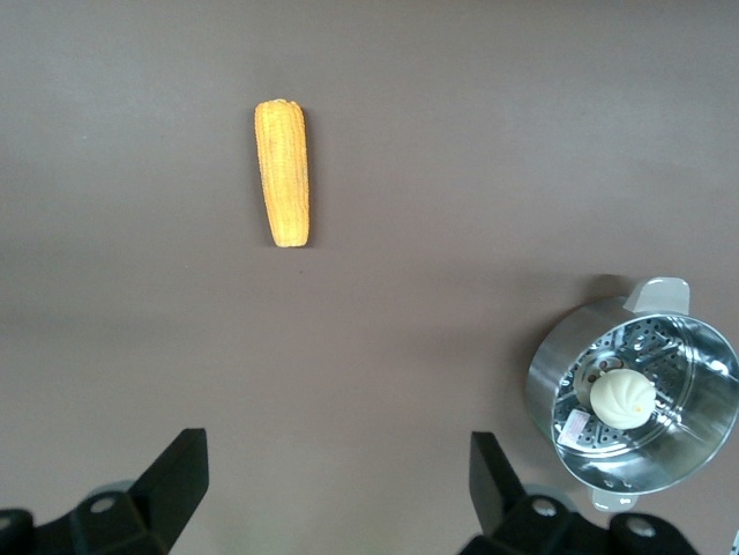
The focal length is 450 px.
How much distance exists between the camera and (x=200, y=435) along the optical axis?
14.7 cm

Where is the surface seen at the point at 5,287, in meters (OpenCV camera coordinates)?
(-0.430, 0.009, 0.518)

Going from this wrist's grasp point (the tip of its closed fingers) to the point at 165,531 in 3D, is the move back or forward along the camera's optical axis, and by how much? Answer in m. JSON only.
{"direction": "back", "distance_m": 0.042}

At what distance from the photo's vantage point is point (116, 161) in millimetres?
493

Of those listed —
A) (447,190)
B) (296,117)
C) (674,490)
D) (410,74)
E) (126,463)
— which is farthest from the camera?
(674,490)

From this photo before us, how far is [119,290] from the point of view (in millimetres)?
529

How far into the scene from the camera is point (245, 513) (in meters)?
0.619

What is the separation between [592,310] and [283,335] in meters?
0.388

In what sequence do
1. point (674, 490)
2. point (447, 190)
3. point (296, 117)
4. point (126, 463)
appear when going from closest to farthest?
point (296, 117)
point (447, 190)
point (126, 463)
point (674, 490)

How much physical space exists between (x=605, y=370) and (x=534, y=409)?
0.117 meters

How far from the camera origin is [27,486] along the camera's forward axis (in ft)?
1.915

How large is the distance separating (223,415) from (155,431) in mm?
92

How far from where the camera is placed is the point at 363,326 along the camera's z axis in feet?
1.848

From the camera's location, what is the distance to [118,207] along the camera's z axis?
505mm

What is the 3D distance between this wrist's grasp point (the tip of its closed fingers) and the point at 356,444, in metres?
0.470

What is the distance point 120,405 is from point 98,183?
0.277m

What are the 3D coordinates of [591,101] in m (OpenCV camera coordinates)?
(0.255, -0.207, 0.514)

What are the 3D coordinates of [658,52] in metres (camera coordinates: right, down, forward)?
(0.328, -0.259, 0.507)

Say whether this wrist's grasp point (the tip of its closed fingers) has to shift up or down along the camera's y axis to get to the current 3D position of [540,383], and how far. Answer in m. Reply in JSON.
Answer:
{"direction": "down", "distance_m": 0.070}

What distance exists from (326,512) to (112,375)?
34.2 cm

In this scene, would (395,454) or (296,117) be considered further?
(395,454)

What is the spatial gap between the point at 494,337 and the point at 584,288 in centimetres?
13.1

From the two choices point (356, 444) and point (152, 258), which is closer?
point (152, 258)

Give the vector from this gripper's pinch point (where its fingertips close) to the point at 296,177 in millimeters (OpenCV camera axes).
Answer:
(-70, -168, 311)

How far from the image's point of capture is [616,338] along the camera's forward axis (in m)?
0.590

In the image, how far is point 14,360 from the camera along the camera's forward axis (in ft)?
1.773

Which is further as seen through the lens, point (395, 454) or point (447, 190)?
point (395, 454)
